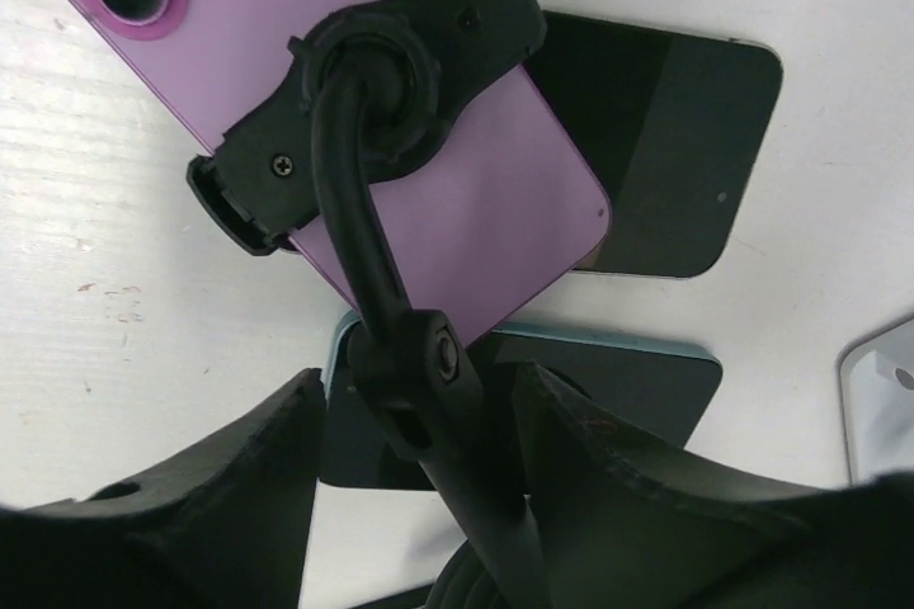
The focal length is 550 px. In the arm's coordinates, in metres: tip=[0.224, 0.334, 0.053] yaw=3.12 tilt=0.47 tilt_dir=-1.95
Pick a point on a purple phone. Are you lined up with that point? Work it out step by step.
Purple phone: pixel (480, 216)
Going straight down, the gripper lands at: (417, 374)
Gap right in the image ≈ 0.019 m
Gap up in the image ≈ 0.040 m
Image right, in the arm's axes = (cos(yaw), sin(yaw)) = (cos(3.12), sin(3.12)) = (-1.000, 0.022)
Image up, in the arm's axes = (-sin(yaw), cos(yaw)) = (-0.022, -1.000)
Move = gap right × image right + gap up × image up = 0.019 × (-1.000, 0.022) + 0.040 × (-0.022, -1.000) = (-0.020, -0.040) m
New position = tip + move = (0.224, 0.334) + (-0.020, -0.040) = (0.204, 0.294) m
Length of the move = √((-0.020)² + (-0.040)²) = 0.045 m
Lined up (within 0.02 m)? 0.045 ≥ 0.02, so no
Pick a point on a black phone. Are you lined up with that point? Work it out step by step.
Black phone: pixel (670, 152)
Going straight down, the gripper lands at: (417, 374)
Gap right in the image ≈ 0.083 m
Gap up in the image ≈ 0.052 m
Image right, in the arm's axes = (cos(yaw), sin(yaw)) = (cos(3.12), sin(3.12)) = (-1.000, 0.022)
Image up, in the arm's axes = (-sin(yaw), cos(yaw)) = (-0.022, -1.000)
Move = gap right × image right + gap up × image up = 0.083 × (-1.000, 0.022) + 0.052 × (-0.022, -1.000) = (-0.084, -0.050) m
New position = tip + move = (0.224, 0.334) + (-0.084, -0.050) = (0.140, 0.284) m
Length of the move = √((-0.084)² + (-0.050)²) = 0.098 m
Lined up (within 0.02 m)? 0.098 ≥ 0.02, so no
